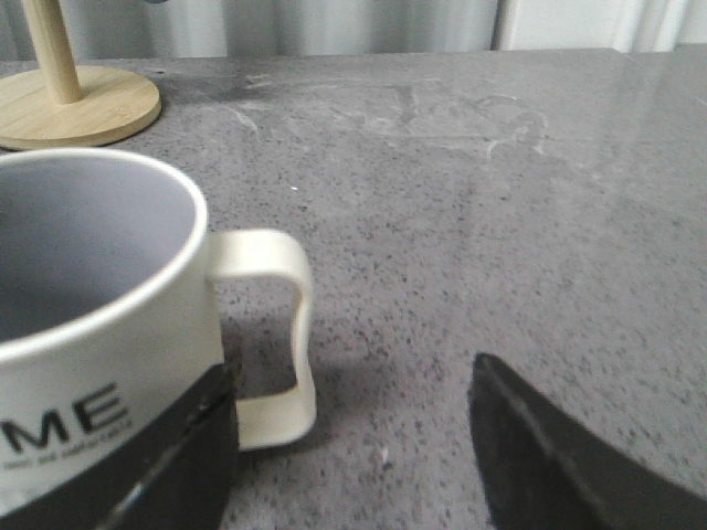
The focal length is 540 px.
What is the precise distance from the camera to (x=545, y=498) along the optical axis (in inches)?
3.03

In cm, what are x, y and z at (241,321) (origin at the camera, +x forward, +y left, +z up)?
(23.8, 4.8, -3.0)

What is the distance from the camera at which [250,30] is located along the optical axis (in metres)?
0.54

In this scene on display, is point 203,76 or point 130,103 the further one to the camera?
point 203,76

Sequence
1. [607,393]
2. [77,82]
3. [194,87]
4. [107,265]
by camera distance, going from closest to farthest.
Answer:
[107,265] → [607,393] → [77,82] → [194,87]

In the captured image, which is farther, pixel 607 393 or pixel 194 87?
pixel 194 87

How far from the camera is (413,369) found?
21.9 cm

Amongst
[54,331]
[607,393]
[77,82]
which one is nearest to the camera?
[54,331]

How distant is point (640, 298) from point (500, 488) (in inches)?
7.71

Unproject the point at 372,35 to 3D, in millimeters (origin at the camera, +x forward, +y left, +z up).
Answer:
(556, -23, 220)

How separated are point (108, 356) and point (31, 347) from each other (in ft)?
0.05

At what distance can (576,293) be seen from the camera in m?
0.26

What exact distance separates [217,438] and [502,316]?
175 millimetres

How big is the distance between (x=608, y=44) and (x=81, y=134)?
512 millimetres

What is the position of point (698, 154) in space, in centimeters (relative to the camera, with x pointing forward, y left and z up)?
(38.3, -24.3, 6.9)

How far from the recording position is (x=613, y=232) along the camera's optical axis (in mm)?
302

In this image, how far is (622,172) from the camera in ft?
1.17

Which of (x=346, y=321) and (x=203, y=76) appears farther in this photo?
(x=203, y=76)

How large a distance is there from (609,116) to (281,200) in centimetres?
27.9

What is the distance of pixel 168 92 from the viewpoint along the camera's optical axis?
17.53 inches

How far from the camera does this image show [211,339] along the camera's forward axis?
0.14 metres

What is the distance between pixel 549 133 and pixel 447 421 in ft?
0.91

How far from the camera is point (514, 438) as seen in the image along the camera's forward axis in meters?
0.09
